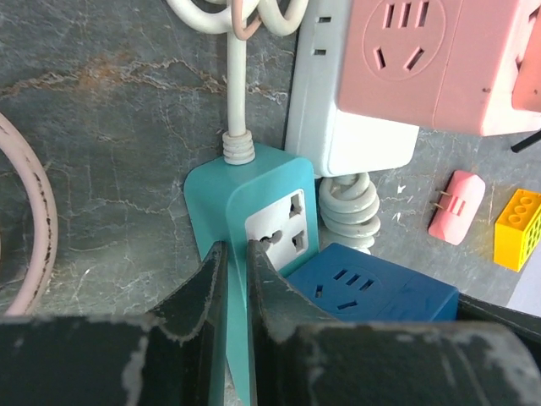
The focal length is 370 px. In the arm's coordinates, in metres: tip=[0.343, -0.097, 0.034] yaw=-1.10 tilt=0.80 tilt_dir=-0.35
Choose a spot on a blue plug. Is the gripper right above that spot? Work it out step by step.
Blue plug: at (236, 194)
Spot straight below the gripper: (199, 226)
Offset right in the picture ~ -0.002 m
Offset up in the picture ~ 0.026 m
Picture right, in the arm's axes = (cos(yaw), sin(yaw)) = (cos(-1.10), sin(-1.10)) = (0.454, -0.891)
Picture up, in the arm's axes = (-sin(yaw), cos(yaw)) = (0.891, 0.454)
Move = offset right * picture right + offset up * picture up = -0.002 * (0.454, -0.891) + 0.026 * (0.891, 0.454) = (0.022, 0.014) m
Goal = tip + move = (0.343, -0.097) + (0.022, 0.014) = (0.365, -0.083) m
Distance to move = sqrt(0.022**2 + 0.014**2) = 0.026 m
Lined up (within 0.02 m)? 0.026 >= 0.02, so no
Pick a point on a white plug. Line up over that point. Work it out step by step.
White plug: at (350, 144)
Spot straight below the gripper: (199, 226)
Offset right in the picture ~ 0.064 m
Offset up in the picture ~ 0.036 m
Picture right, in the arm's axes = (cos(yaw), sin(yaw)) = (cos(-1.10), sin(-1.10)) = (0.454, -0.891)
Picture up, in the arm's axes = (-sin(yaw), cos(yaw)) = (0.891, 0.454)
Move = offset right * picture right + offset up * picture up = 0.064 * (0.454, -0.891) + 0.036 * (0.891, 0.454) = (0.061, -0.041) m
Goal = tip + move = (0.343, -0.097) + (0.061, -0.041) = (0.404, -0.138) m
Distance to move = sqrt(0.061**2 + (-0.041)**2) = 0.073 m
Already lined up (within 0.02 m)? 0.073 >= 0.02, so no
